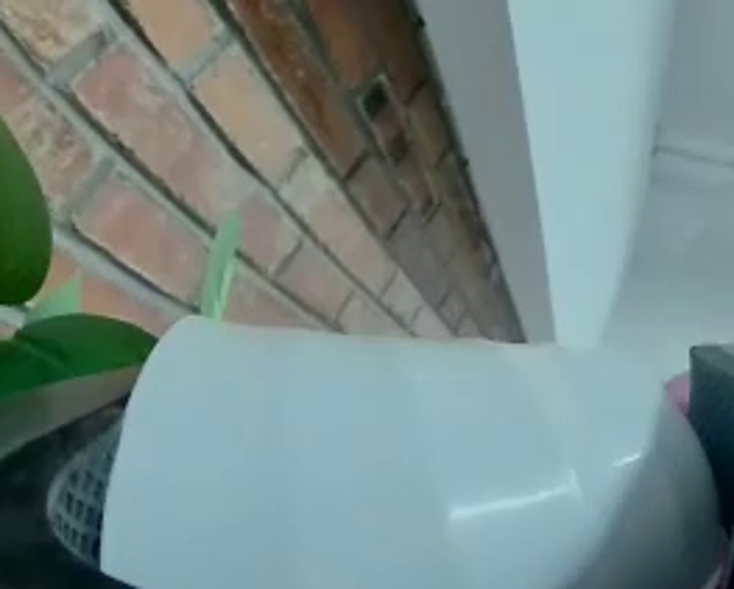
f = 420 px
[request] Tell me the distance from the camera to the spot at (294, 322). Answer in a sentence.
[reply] The spot at (294, 322) has a depth from the camera of 477 millimetres.
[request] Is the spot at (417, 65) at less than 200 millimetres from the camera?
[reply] No
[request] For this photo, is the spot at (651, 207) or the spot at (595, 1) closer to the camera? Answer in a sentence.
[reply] Of the spot at (651, 207) and the spot at (595, 1), nearest the camera position is the spot at (595, 1).
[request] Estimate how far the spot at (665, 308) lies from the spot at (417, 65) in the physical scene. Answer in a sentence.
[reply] The 3D distance between the spot at (417, 65) and the spot at (665, 308) comes to 3628 millimetres.
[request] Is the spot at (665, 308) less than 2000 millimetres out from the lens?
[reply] No
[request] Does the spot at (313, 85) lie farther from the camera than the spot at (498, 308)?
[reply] No
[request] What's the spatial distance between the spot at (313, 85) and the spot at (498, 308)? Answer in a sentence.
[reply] The estimated distance from the spot at (498, 308) to the spot at (313, 85) is 804 millimetres.
